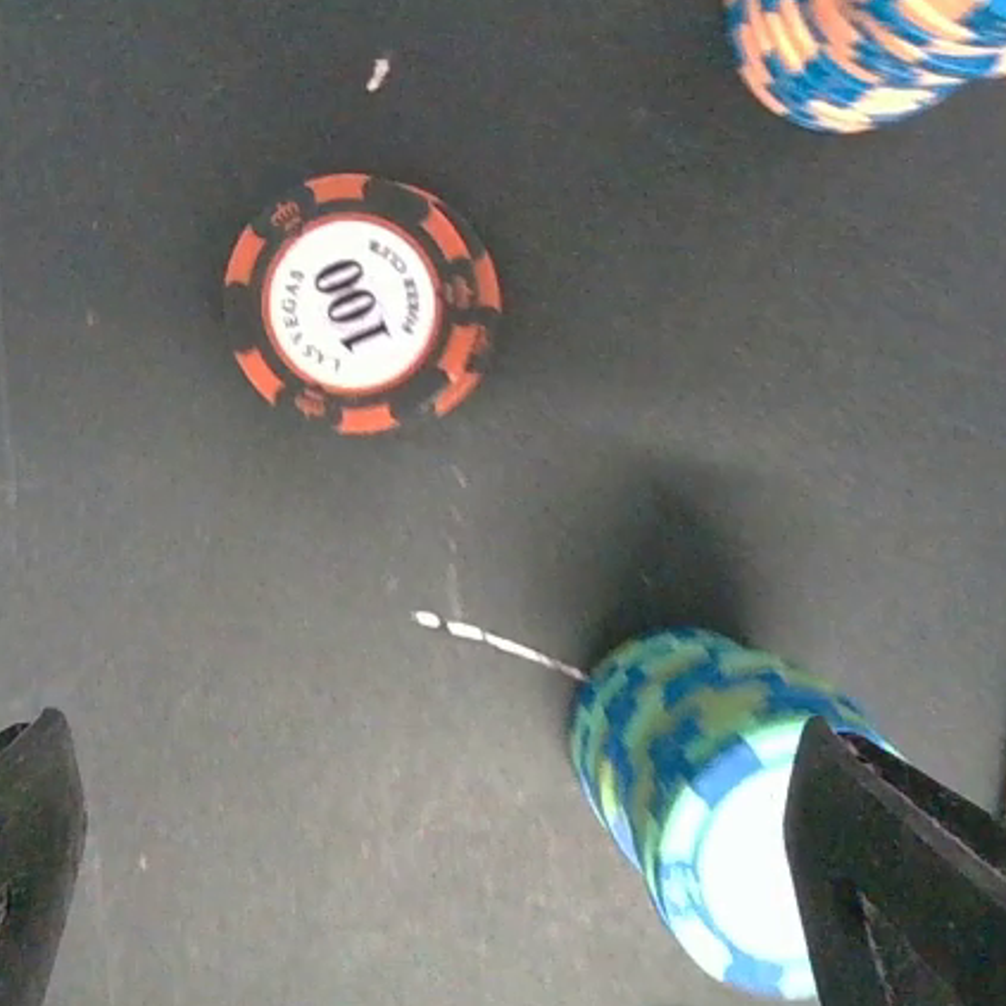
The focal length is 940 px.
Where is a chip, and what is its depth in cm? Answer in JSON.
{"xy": [362, 296], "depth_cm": 14.5}
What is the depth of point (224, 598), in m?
0.160
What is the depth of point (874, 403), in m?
0.165
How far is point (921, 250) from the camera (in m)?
0.162
